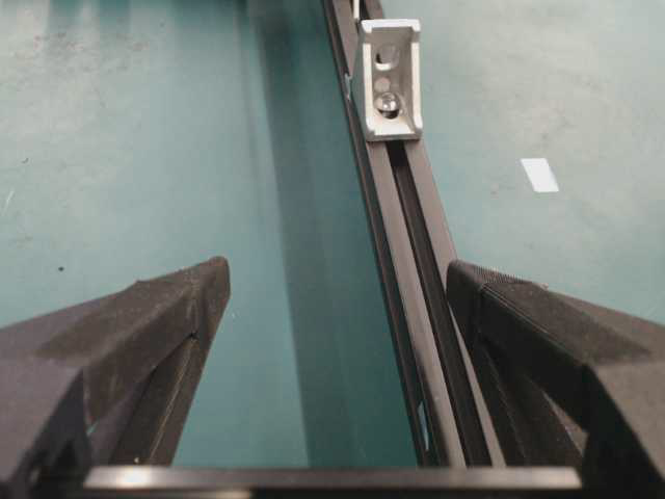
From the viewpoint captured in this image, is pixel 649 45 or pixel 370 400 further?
pixel 649 45

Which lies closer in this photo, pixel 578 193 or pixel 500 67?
pixel 578 193

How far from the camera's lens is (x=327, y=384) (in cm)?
20.3

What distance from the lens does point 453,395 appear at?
16.7cm

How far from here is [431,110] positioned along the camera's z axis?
0.28 meters

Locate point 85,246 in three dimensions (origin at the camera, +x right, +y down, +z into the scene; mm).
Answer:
(-80, 1, 225)

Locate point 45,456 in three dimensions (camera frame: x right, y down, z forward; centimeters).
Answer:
(-3.6, 2.8, 8.6)

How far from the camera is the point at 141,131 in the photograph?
259 millimetres

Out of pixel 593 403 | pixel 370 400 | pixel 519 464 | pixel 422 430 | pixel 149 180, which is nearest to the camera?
pixel 593 403

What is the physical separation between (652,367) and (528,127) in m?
0.21

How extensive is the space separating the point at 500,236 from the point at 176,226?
118 mm

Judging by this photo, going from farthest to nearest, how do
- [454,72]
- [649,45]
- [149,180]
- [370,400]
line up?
[649,45] → [454,72] → [149,180] → [370,400]

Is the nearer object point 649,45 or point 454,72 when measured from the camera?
point 454,72

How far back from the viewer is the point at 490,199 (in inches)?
10.05

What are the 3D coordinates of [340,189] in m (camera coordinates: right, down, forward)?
(0.007, -0.021, 0.250)

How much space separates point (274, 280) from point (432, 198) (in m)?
0.06

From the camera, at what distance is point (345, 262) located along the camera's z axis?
0.23 m

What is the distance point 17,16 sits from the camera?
29.4 centimetres

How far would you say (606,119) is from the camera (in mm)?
288

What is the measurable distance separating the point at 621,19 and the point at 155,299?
30.8 centimetres

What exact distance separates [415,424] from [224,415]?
0.06 meters

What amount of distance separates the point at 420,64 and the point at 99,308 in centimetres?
22.2

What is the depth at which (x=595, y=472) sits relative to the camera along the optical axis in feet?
0.31
